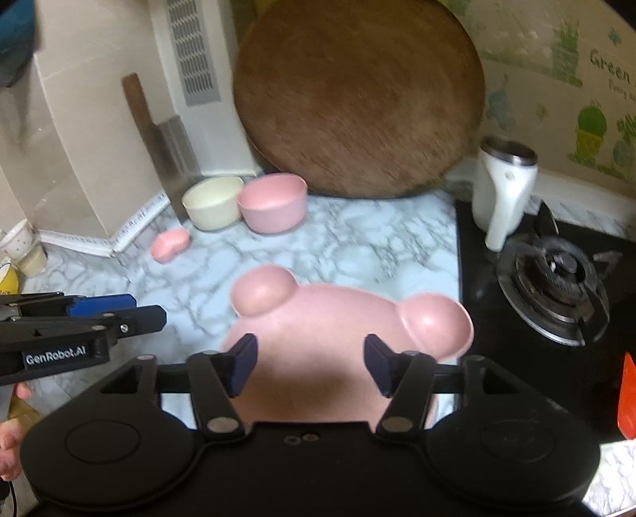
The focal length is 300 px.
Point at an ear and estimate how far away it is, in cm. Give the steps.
Location: (263, 288)
Endpoints: (232, 305), (292, 274)
Size in the image = √((292 − 232)² + (305 − 274)²) = 68 px
Actual size ≈ 7.1 cm
Distance from the camera = focal length × actual size ÷ size in the image = 300 × 7.1 ÷ 68 = 31.3 cm
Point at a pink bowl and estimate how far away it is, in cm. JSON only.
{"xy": [286, 191], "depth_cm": 50.3}
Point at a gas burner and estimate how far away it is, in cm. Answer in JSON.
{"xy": [548, 278], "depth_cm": 27.8}
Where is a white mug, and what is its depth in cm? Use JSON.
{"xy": [507, 164], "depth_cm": 30.6}
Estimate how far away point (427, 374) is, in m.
0.078
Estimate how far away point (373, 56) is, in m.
0.321
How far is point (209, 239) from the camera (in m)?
0.488
